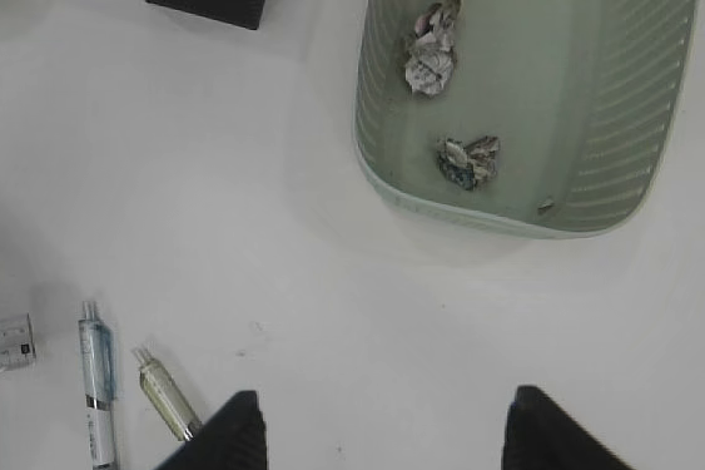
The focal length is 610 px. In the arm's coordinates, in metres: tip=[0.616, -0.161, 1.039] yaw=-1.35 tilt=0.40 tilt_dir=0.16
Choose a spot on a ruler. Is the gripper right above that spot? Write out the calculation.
Ruler: pixel (8, 345)
Spot straight below the gripper: (363, 308)
Gap right in the image ≈ -0.208 m
Gap up in the image ≈ -0.018 m
Image right, in the arm's axes = (cos(yaw), sin(yaw)) = (cos(-1.35), sin(-1.35)) = (0.219, -0.976)
Image up, in the arm's axes = (-sin(yaw), cos(yaw)) = (0.976, 0.219)
Move = gap right * image right + gap up * image up = -0.208 * (0.219, -0.976) + (-0.018) * (0.976, 0.219) = (-0.063, 0.199) m
Target = tip + move = (0.616, -0.161) + (-0.063, 0.199) = (0.553, 0.038) m
Length of the move = sqrt((-0.063)^2 + 0.199^2) = 0.209 m
Lined up (within 0.02 m)? 0.209 >= 0.02, so no
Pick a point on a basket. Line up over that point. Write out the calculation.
Basket: pixel (636, 139)
Spot straight below the gripper: (363, 308)
Gap right in the image ≈ 0.144 m
Gap up in the image ≈ 0.092 m
Image right, in the arm's axes = (cos(yaw), sin(yaw)) = (cos(-1.35), sin(-1.35)) = (0.219, -0.976)
Image up, in the arm's axes = (-sin(yaw), cos(yaw)) = (0.976, 0.219)
Move = gap right * image right + gap up * image up = 0.144 * (0.219, -0.976) + 0.092 * (0.976, 0.219) = (0.121, -0.120) m
Target = tip + move = (0.616, -0.161) + (0.121, -0.120) = (0.737, -0.281) m
Length of the move = sqrt(0.121^2 + (-0.120)^2) = 0.170 m
Already lined up (within 0.02 m)? 0.170 >= 0.02, so no
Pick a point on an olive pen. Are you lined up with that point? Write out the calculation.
Olive pen: pixel (174, 401)
Spot straight below the gripper: (363, 308)
Gap right in the image ≈ -0.111 m
Gap up in the image ≈ -0.051 m
Image right, in the arm's axes = (cos(yaw), sin(yaw)) = (cos(-1.35), sin(-1.35)) = (0.219, -0.976)
Image up, in the arm's axes = (-sin(yaw), cos(yaw)) = (0.976, 0.219)
Move = gap right * image right + gap up * image up = -0.111 * (0.219, -0.976) + (-0.051) * (0.976, 0.219) = (-0.074, 0.097) m
Target = tip + move = (0.616, -0.161) + (-0.074, 0.097) = (0.542, -0.064) m
Length of the move = sqrt((-0.074)^2 + 0.097^2) = 0.122 m
Lined up (within 0.02 m)? 0.122 >= 0.02, so no
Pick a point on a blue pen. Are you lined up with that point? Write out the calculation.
Blue pen: pixel (99, 401)
Spot straight below the gripper: (363, 308)
Gap right in the image ≈ -0.153 m
Gap up in the image ≈ -0.051 m
Image right, in the arm's axes = (cos(yaw), sin(yaw)) = (cos(-1.35), sin(-1.35)) = (0.219, -0.976)
Image up, in the arm's axes = (-sin(yaw), cos(yaw)) = (0.976, 0.219)
Move = gap right * image right + gap up * image up = -0.153 * (0.219, -0.976) + (-0.051) * (0.976, 0.219) = (-0.083, 0.138) m
Target = tip + move = (0.616, -0.161) + (-0.083, 0.138) = (0.533, -0.023) m
Length of the move = sqrt((-0.083)^2 + 0.138^2) = 0.161 m
Lined up (within 0.02 m)? 0.161 >= 0.02, so no
